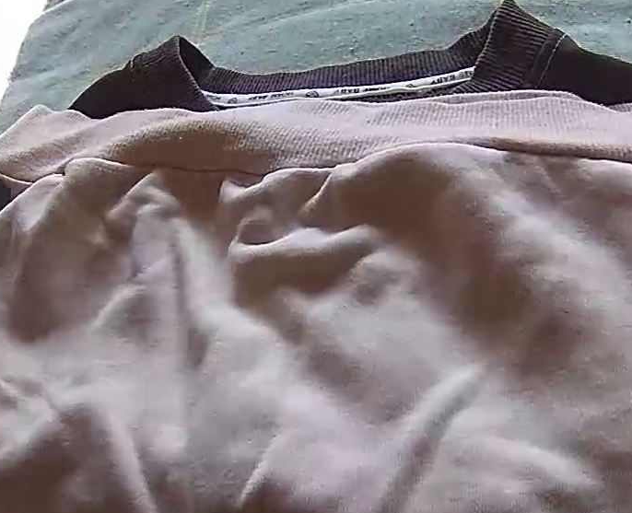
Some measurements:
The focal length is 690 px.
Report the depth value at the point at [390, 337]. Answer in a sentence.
The depth of the point at [390, 337] is 20 cm.
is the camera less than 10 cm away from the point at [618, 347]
no
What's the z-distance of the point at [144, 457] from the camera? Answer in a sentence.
Relative to the camera, the point at [144, 457] sits at a depth of 21 cm.
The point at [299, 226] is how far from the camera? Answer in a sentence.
In camera coordinates, the point at [299, 226] has a depth of 23 cm.
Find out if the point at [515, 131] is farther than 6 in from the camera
yes
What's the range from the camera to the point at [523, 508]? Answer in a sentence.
The distance from the camera to the point at [523, 508] is 16 cm.
